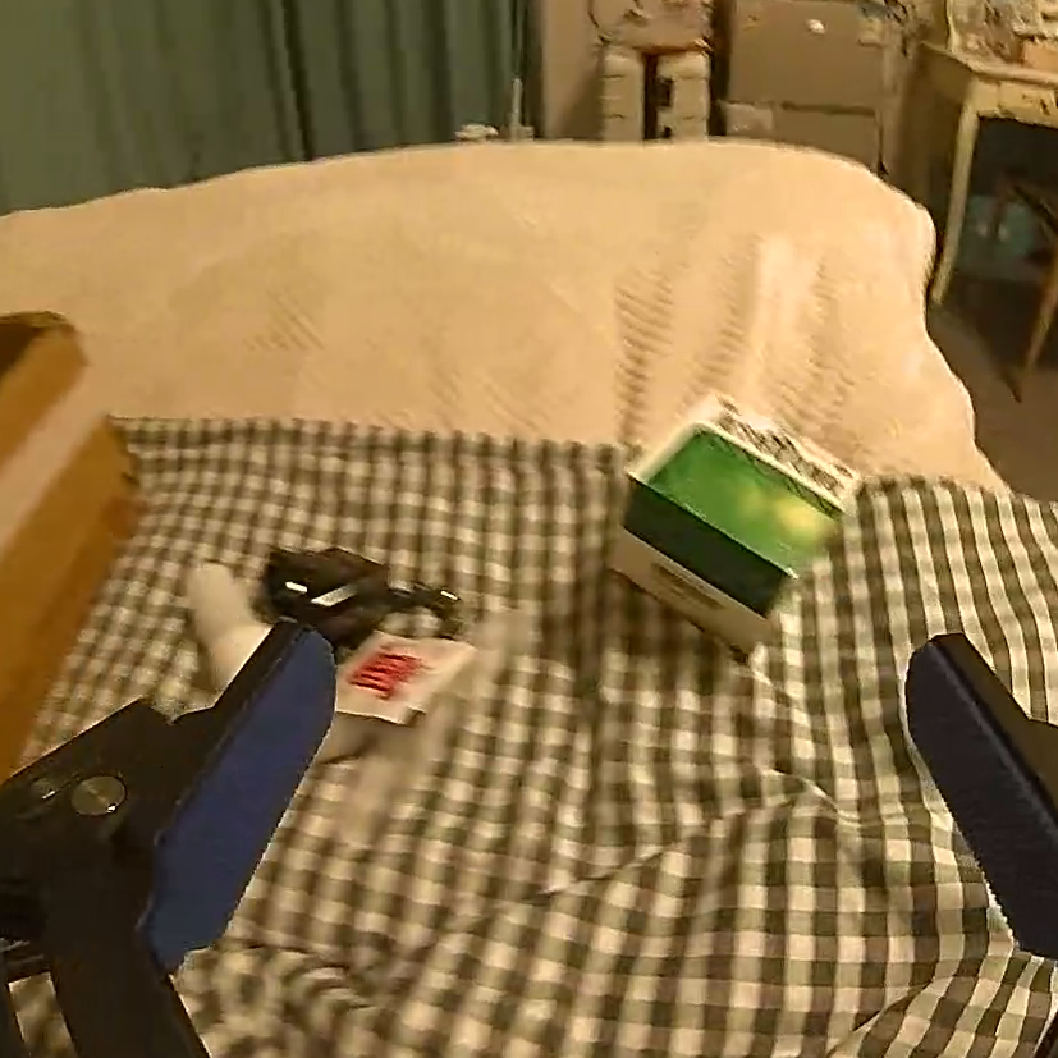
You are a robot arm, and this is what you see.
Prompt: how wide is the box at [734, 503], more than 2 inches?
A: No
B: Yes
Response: B

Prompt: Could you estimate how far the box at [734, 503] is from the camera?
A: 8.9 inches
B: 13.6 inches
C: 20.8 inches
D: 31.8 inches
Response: B

